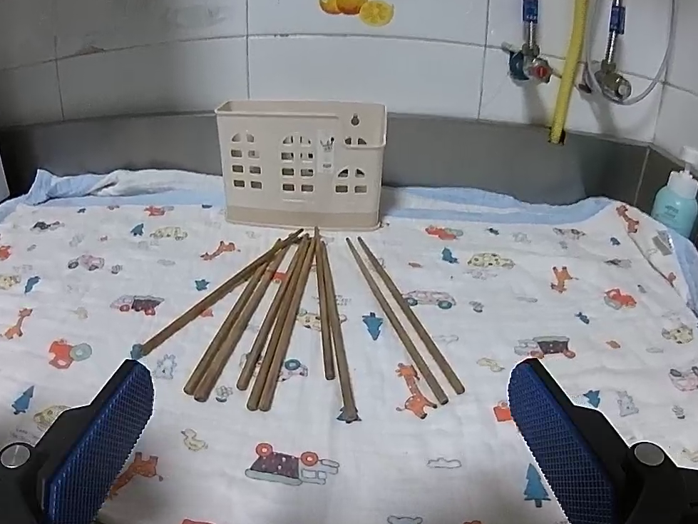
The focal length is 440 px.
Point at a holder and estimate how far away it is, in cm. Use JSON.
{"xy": [301, 163], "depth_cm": 49.2}
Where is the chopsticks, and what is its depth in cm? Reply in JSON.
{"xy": [288, 318], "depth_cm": 38.1}
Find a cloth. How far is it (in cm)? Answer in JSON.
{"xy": [471, 469], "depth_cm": 24.8}
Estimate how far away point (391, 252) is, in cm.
48.7
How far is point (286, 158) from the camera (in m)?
0.493
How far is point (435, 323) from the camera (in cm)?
38.2
